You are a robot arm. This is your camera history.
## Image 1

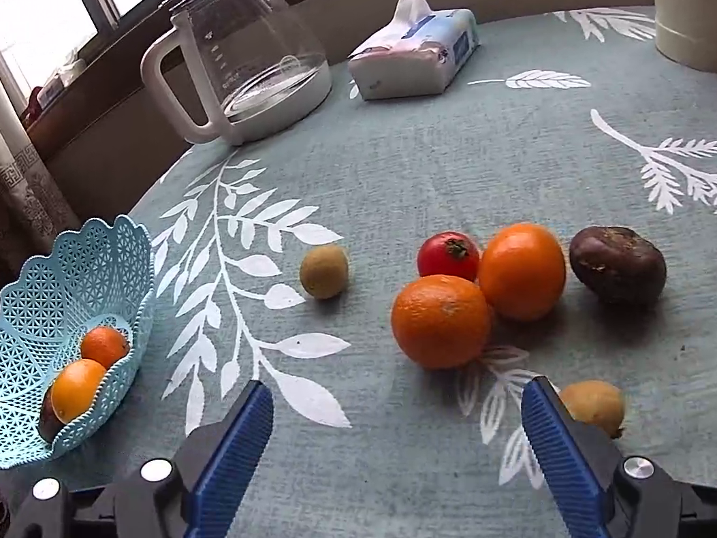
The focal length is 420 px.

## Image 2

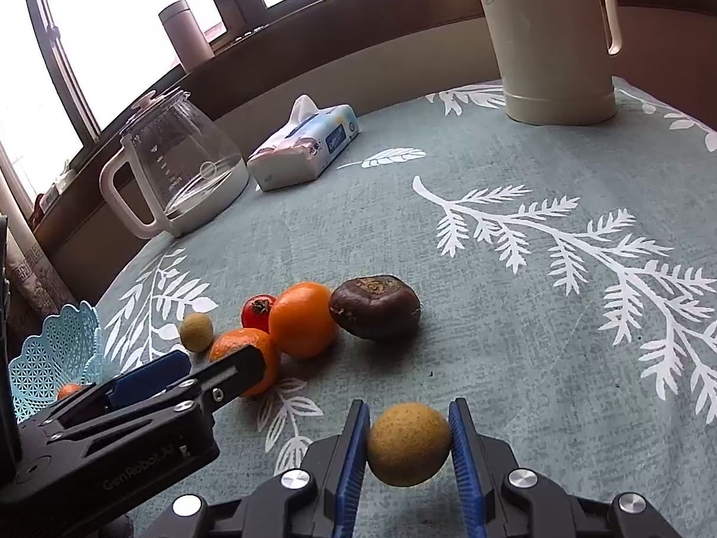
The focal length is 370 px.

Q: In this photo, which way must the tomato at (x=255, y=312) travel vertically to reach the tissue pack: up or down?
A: up
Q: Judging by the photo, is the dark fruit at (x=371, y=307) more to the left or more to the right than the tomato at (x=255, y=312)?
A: right
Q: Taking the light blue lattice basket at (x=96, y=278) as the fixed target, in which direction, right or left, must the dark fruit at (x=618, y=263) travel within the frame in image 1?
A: left
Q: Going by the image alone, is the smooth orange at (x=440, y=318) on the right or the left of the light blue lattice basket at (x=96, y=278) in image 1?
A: right
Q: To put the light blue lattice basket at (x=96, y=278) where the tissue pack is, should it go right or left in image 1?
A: right
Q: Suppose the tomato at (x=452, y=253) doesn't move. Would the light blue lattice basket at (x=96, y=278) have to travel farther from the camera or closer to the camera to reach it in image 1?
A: closer
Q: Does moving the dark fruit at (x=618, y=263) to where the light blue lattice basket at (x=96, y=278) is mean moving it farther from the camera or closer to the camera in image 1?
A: farther
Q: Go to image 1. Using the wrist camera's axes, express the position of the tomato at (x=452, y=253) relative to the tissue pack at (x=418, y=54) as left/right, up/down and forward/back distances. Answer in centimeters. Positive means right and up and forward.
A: +0.5, -18.4, -15.2
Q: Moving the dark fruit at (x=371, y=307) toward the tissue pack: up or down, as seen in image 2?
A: up
